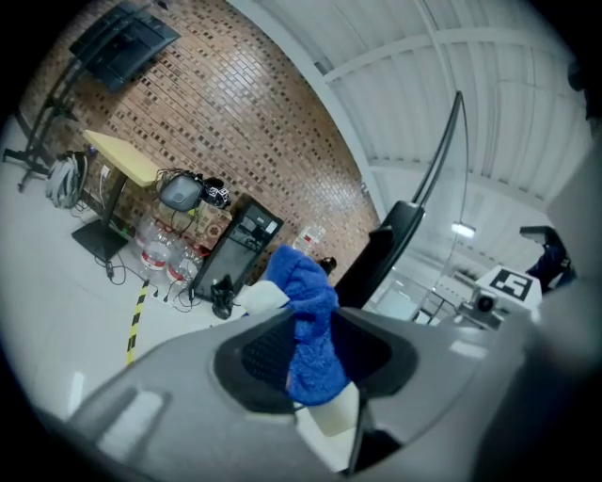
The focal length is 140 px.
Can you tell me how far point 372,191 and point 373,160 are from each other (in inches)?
21.90

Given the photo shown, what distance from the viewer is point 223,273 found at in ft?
3.631

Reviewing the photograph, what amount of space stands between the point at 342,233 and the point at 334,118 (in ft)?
5.677

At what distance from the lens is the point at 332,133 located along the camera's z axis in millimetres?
1506

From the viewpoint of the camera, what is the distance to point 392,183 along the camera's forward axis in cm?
225.4

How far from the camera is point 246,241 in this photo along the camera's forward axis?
1125mm

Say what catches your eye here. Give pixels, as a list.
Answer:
- cloth [306,316]

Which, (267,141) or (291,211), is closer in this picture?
(267,141)

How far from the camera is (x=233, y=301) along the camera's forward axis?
1367 mm

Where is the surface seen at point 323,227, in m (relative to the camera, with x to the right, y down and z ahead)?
(0.242, -0.223, 2.086)

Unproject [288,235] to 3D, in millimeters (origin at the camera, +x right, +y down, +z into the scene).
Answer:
(-239, -85, 1825)

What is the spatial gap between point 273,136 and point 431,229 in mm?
3247

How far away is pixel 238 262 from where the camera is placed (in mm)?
1151

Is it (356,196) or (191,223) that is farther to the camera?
(356,196)

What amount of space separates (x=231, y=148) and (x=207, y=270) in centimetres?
110.6

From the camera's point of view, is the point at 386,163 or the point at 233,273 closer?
the point at 233,273

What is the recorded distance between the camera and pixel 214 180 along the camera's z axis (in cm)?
101.2

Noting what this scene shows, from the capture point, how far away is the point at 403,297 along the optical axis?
15.850 feet
